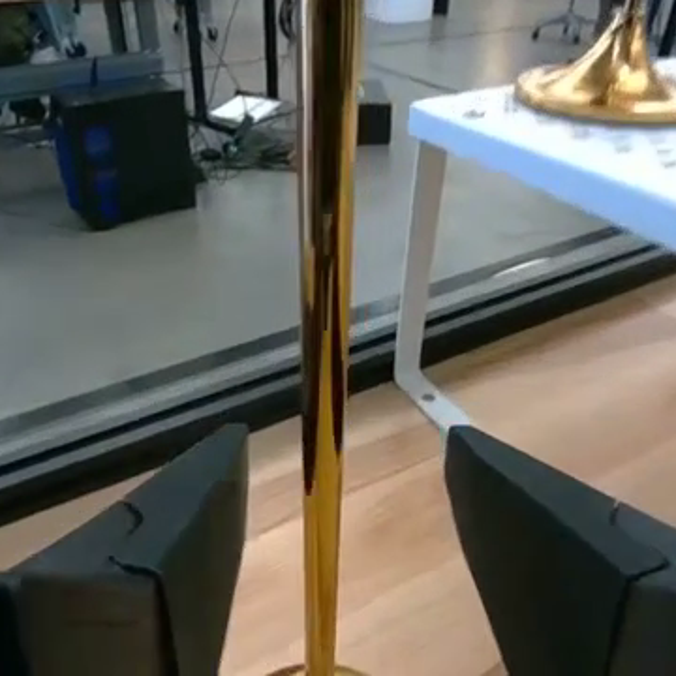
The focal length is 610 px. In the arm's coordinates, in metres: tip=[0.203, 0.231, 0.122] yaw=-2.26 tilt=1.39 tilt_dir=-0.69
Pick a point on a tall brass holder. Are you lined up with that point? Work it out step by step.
Tall brass holder: pixel (609, 87)
Spot straight below the gripper: below the picture
Error right in the picture: about 0.098 m
Error up in the picture: about 0.142 m
Picture right, in the arm's axes = (cos(yaw), sin(yaw)) = (cos(-2.26), sin(-2.26)) = (-0.636, -0.772)
Picture up, in the arm's axes = (-sin(yaw), cos(yaw)) = (0.772, -0.636)
Move = error right * picture right + error up * picture up = 0.098 * (-0.636, -0.772) + 0.142 * (0.772, -0.636) = (0.047, -0.166) m
Goal = tip + move = (0.203, 0.231) + (0.047, -0.166) = (0.250, 0.065) m
Distance to move = sqrt(0.047^2 + (-0.166)^2) = 0.173 m
Lined up (within 0.02 m)? 0.173 >= 0.02, so no
